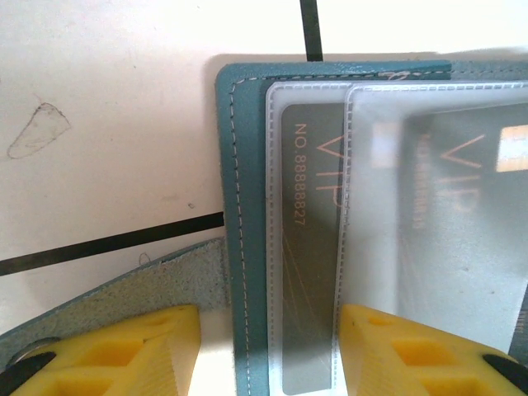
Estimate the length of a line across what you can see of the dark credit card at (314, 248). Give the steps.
Actual size ~ 1.5 cm
Opposite edges: (283, 248), (337, 248)
Size in pixels = 337 - 283 = 54 px
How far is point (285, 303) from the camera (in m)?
0.090
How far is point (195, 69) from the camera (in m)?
0.074
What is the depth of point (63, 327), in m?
0.084
